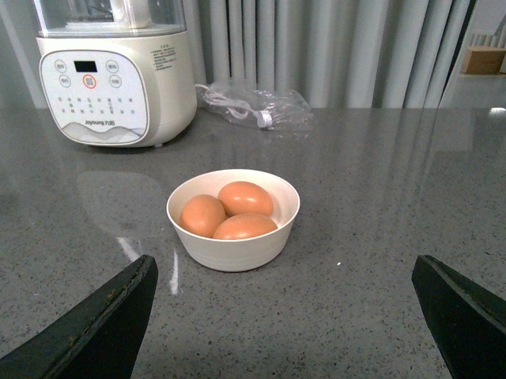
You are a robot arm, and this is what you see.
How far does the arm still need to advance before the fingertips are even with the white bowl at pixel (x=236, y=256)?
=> about 0.114 meters
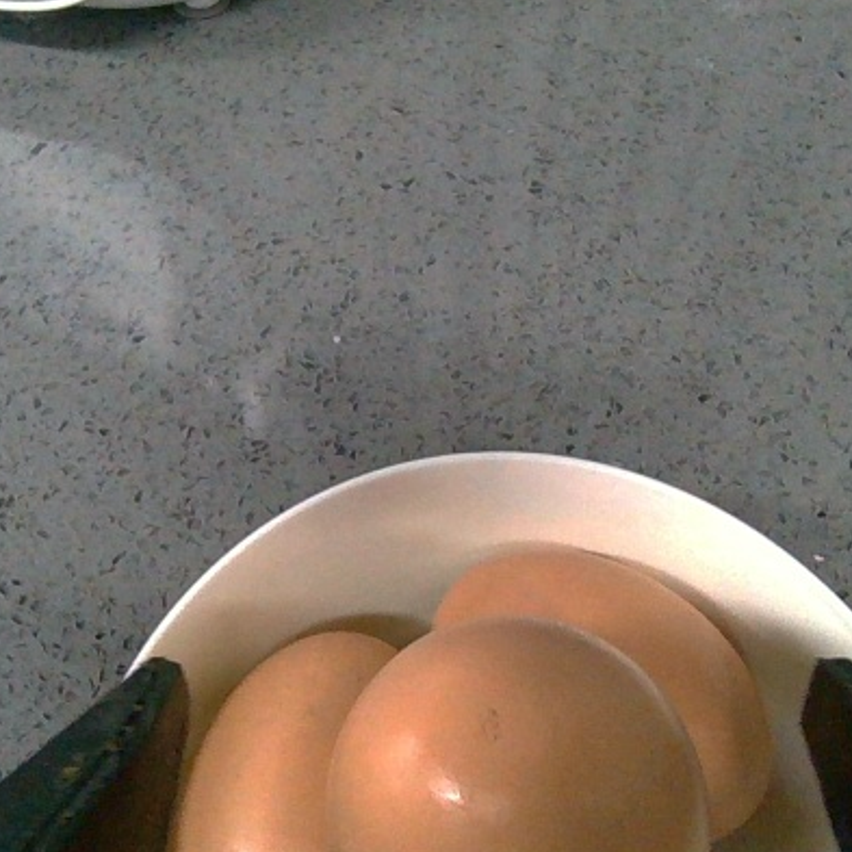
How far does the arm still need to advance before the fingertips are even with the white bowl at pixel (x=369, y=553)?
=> about 0.038 meters
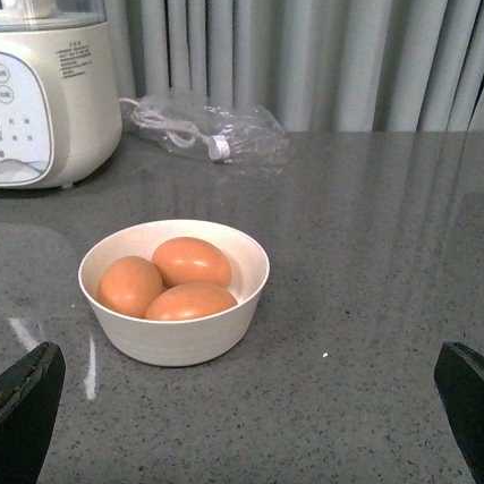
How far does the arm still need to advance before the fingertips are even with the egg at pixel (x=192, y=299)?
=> about 0.133 meters
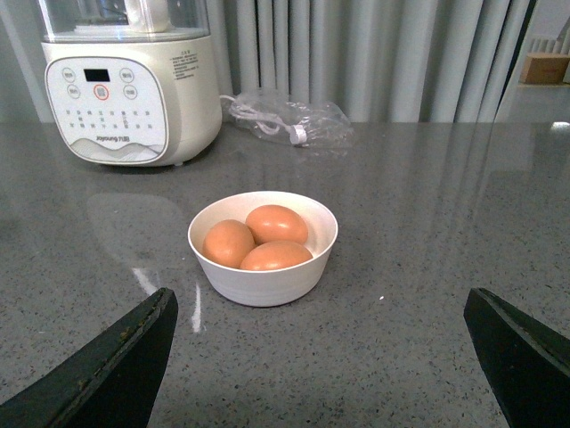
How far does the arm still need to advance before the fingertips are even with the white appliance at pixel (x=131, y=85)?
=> about 0.360 meters
